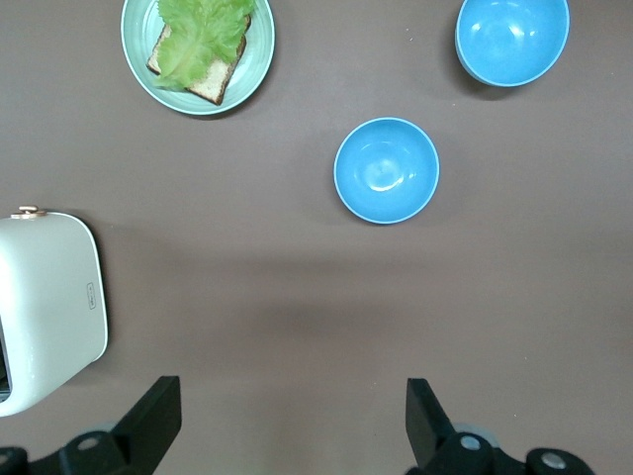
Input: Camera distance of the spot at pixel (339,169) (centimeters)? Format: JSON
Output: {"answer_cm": 50.9}
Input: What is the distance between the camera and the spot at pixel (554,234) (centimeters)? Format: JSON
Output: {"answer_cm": 54.8}
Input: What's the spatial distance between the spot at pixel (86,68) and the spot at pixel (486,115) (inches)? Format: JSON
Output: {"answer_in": 21.6}
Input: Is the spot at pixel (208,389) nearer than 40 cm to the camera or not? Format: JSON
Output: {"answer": false}
